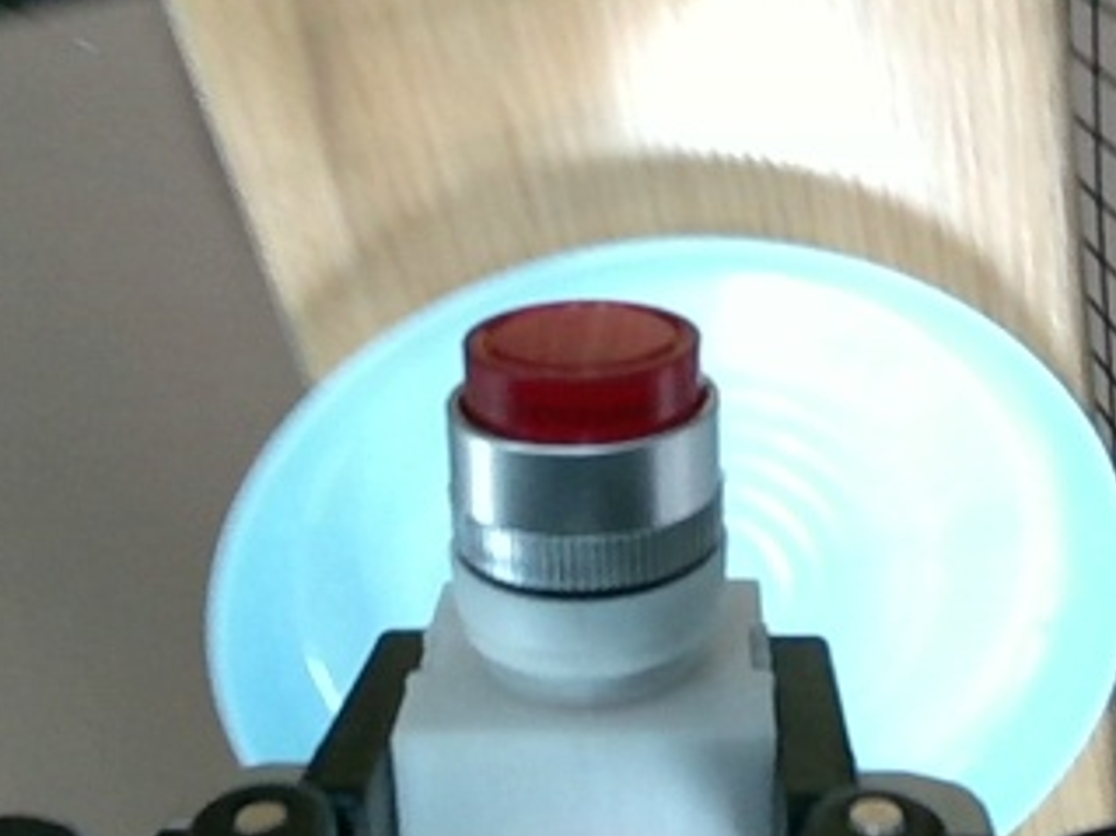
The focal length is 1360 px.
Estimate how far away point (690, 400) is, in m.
0.13
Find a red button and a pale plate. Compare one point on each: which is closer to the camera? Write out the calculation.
Red button: at (561, 372), depth: about 12.3 cm
Pale plate: at (928, 512), depth: about 28.6 cm
Compare the depths: 12.3 < 28.6
Answer: red button
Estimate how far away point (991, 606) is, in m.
0.29
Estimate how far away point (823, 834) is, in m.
0.12
